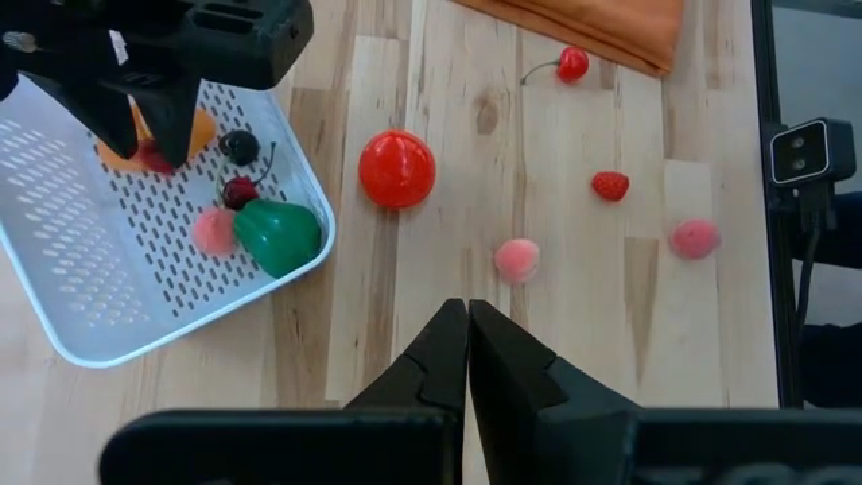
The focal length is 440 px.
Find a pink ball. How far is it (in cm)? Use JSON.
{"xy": [516, 256], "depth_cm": 31.5}
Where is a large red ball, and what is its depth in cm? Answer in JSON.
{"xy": [396, 159], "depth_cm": 29.6}
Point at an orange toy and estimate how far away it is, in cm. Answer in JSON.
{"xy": [205, 125], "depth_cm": 30.3}
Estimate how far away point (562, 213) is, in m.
0.349
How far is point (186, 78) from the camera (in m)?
0.213
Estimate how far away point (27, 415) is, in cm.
27.7
